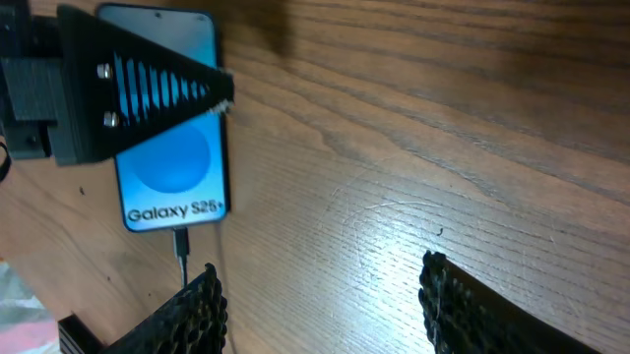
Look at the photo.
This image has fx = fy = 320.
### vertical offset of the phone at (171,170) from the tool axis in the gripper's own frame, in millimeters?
down by 24

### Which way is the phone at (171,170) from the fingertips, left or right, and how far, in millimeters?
left by 106

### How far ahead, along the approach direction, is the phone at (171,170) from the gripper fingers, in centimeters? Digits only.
14.5

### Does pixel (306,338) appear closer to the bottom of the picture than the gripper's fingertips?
yes

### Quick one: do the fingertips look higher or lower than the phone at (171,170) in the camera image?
lower

